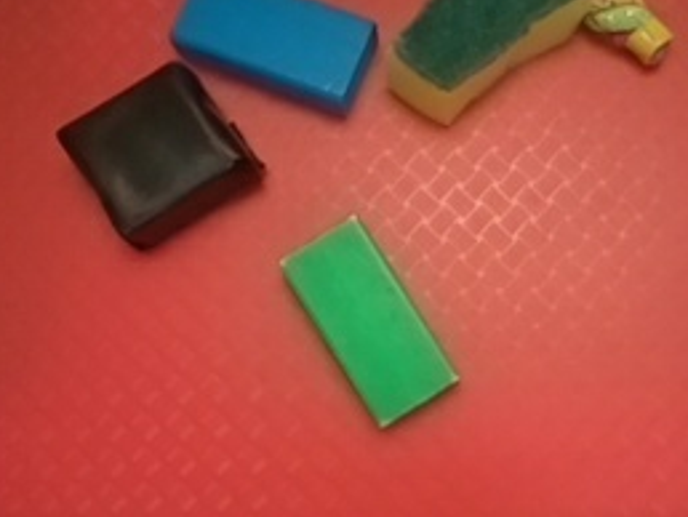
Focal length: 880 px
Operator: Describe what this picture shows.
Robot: A green block, a blue block, a black square object and a sponge lie on a red patterned surface, with a small yellow and green item at the upper right.
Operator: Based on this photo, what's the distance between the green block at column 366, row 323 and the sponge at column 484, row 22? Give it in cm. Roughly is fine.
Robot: Approximately 10 cm.
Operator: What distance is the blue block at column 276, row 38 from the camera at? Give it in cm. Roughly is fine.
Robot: Approximately 29 cm.
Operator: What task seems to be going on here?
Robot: It looks like small objects have been set out on a surface, perhaps to be picked up or sorted.
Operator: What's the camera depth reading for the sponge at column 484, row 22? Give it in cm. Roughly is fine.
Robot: Approximately 27 cm.
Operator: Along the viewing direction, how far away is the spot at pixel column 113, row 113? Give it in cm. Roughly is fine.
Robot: Approximately 28 cm.
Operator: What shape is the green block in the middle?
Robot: A flat rectangular block
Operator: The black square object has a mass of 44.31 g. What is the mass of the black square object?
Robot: 44.31 g
